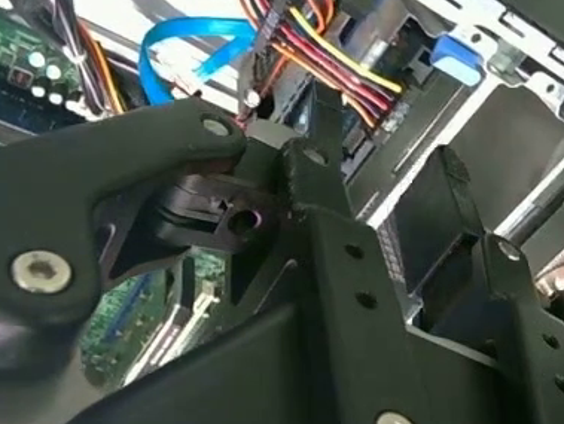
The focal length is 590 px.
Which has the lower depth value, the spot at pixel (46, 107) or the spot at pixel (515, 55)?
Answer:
spot at pixel (515, 55)
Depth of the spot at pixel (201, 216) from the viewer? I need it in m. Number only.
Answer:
0.111
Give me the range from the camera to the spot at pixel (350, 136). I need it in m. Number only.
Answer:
0.210
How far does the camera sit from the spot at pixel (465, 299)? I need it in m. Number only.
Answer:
0.112
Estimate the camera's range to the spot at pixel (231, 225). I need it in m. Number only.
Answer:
0.114
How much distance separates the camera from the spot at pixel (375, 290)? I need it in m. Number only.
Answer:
0.085
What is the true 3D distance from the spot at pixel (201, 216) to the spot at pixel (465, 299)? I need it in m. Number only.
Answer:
0.053
